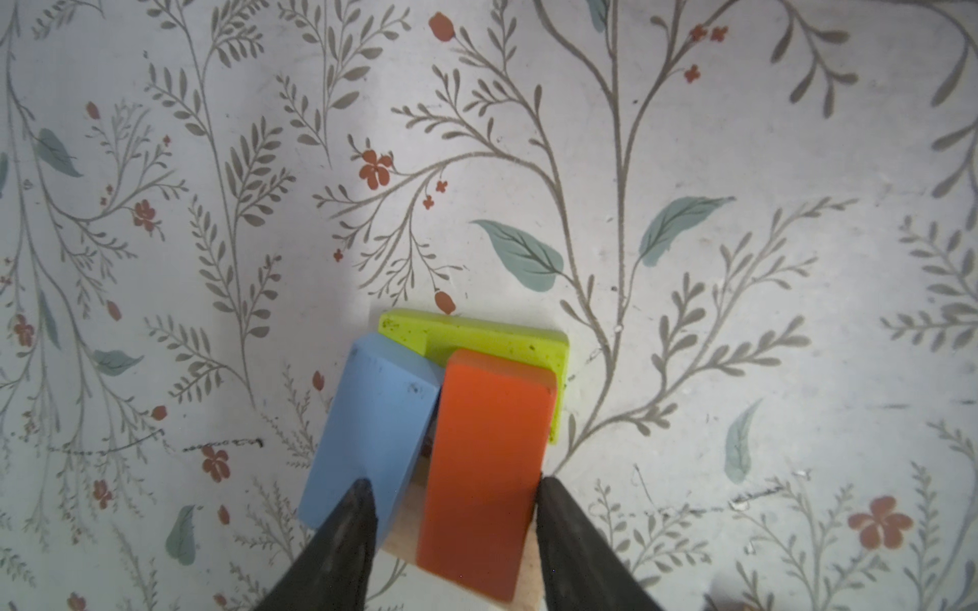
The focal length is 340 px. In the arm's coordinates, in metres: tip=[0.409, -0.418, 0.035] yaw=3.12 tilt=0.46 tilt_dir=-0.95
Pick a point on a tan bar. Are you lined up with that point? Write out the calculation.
Tan bar: pixel (405, 540)
Going straight down, the gripper lands at: (458, 500)
Gap right in the image ≈ -0.023 m
Gap up in the image ≈ -0.029 m
Image right, in the arm's axes = (cos(yaw), sin(yaw)) = (cos(3.12), sin(3.12)) = (-1.000, 0.022)
Image up, in the arm's axes = (-sin(yaw), cos(yaw)) = (-0.022, -1.000)
Move = gap right · image right + gap up · image up = -0.023 · (-1.000, 0.022) + (-0.029) · (-0.022, -1.000) = (0.024, 0.028) m
Goal = tip + move = (0.409, -0.418) + (0.024, 0.028) = (0.433, -0.390) m
Distance to move = √(0.024² + 0.028²) = 0.037 m
Lined up (within 0.02 m)? 0.037 ≥ 0.02, so no
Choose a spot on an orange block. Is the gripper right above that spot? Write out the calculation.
Orange block: pixel (486, 466)
Going straight down, the gripper lands at: (458, 500)
Gap right in the image ≈ 0.008 m
Gap up in the image ≈ 0.010 m
Image right, in the arm's axes = (cos(yaw), sin(yaw)) = (cos(3.12), sin(3.12)) = (-1.000, 0.022)
Image up, in the arm's axes = (-sin(yaw), cos(yaw)) = (-0.022, -1.000)
Move = gap right · image right + gap up · image up = 0.008 · (-1.000, 0.022) + 0.010 · (-0.022, -1.000) = (-0.008, -0.010) m
Goal = tip + move = (0.409, -0.418) + (-0.008, -0.010) = (0.401, -0.428) m
Distance to move = √((-0.008)² + (-0.010)²) = 0.013 m
Lined up (within 0.02 m)? 0.013 < 0.02, so yes
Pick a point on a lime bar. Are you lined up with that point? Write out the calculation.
Lime bar: pixel (503, 338)
Going straight down, the gripper lands at: (458, 500)
Gap right in the image ≈ 0.009 m
Gap up in the image ≈ 0.039 m
Image right, in the arm's axes = (cos(yaw), sin(yaw)) = (cos(3.12), sin(3.12)) = (-1.000, 0.022)
Image up, in the arm's axes = (-sin(yaw), cos(yaw)) = (-0.022, -1.000)
Move = gap right · image right + gap up · image up = 0.009 · (-1.000, 0.022) + 0.039 · (-0.022, -1.000) = (-0.010, -0.039) m
Goal = tip + move = (0.409, -0.418) + (-0.010, -0.039) = (0.399, -0.457) m
Distance to move = √((-0.010)² + (-0.039)²) = 0.040 m
Lined up (within 0.02 m)? 0.040 ≥ 0.02, so no
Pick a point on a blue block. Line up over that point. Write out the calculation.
Blue block: pixel (375, 423)
Going straight down, the gripper lands at: (458, 500)
Gap right in the image ≈ -0.024 m
Gap up in the image ≈ 0.017 m
Image right, in the arm's axes = (cos(yaw), sin(yaw)) = (cos(3.12), sin(3.12)) = (-1.000, 0.022)
Image up, in the arm's axes = (-sin(yaw), cos(yaw)) = (-0.022, -1.000)
Move = gap right · image right + gap up · image up = -0.024 · (-1.000, 0.022) + 0.017 · (-0.022, -1.000) = (0.024, -0.018) m
Goal = tip + move = (0.409, -0.418) + (0.024, -0.018) = (0.433, -0.436) m
Distance to move = √(0.024² + (-0.018)²) = 0.030 m
Already lined up (within 0.02 m)? 0.030 ≥ 0.02, so no
